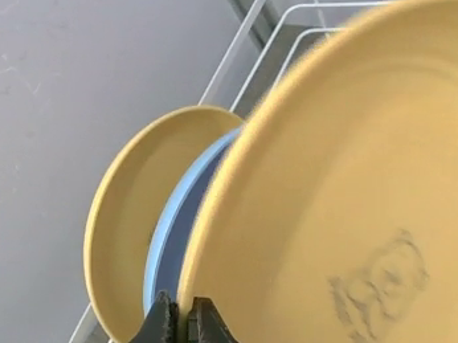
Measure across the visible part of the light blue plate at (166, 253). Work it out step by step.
Real span ≈ 10.7 cm
Edge pixels: (145, 313), (210, 146)
Apparent span = √((210 - 145)² + (313 - 146)²) = 179 px
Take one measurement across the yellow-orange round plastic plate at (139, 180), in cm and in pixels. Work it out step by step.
Real span ≈ 15.9 cm
Edge pixels: (93, 307), (193, 106)
Apparent span = √((193 - 93)² + (307 - 106)²) = 225 px
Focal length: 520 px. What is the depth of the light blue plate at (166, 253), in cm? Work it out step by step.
Depth = focal length · real span / apparent span = 520 · 10.7 / 179 = 31.1 cm
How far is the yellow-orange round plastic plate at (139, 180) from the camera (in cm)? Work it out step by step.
Depth = focal length · real span / apparent span = 520 · 15.9 / 225 = 36.7 cm
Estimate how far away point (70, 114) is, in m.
0.489
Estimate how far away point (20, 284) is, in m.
0.510
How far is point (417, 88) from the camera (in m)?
0.177
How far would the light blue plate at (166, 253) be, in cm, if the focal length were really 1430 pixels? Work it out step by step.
Depth = focal length · real span / apparent span = 1430 · 10.7 / 179 = 85.5 cm
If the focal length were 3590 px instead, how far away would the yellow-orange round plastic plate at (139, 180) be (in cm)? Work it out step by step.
Depth = focal length · real span / apparent span = 3590 · 15.9 / 225 = 253.7 cm
